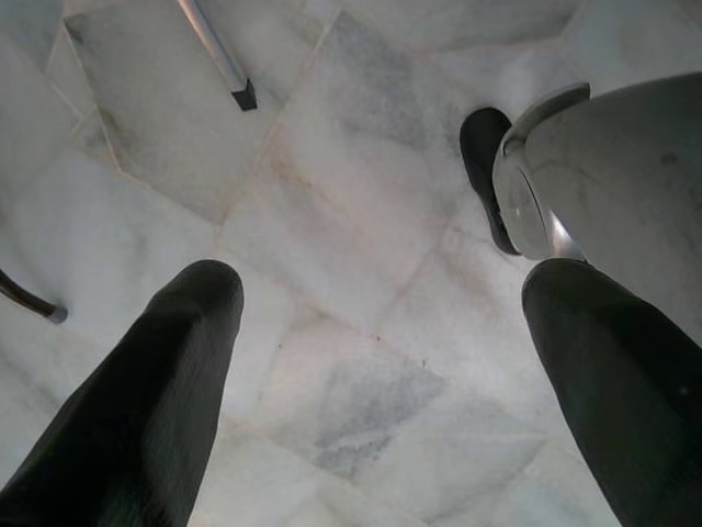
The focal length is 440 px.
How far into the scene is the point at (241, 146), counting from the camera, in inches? approximately 22.6 in
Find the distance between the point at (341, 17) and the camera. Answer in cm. approximately 52.1 cm
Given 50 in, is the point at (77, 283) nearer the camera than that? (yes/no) yes
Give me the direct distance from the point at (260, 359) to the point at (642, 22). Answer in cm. approximately 63.8 cm
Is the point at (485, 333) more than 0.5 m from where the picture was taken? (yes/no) yes
